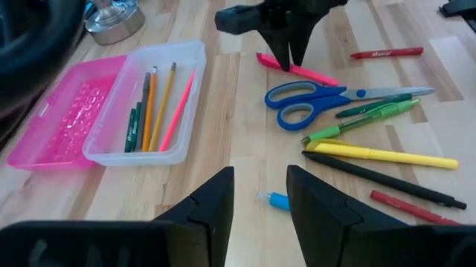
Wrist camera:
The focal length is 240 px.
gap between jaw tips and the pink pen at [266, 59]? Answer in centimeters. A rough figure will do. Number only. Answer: 29
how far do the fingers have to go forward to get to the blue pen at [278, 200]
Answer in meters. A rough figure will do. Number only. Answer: 0.11
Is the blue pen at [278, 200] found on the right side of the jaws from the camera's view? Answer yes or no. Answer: yes
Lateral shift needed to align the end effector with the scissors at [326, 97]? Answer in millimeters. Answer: right: 97
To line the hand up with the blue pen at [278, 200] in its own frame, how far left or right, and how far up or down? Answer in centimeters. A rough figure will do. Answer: right: 3, down: 9
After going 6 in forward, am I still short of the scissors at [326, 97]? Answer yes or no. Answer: yes
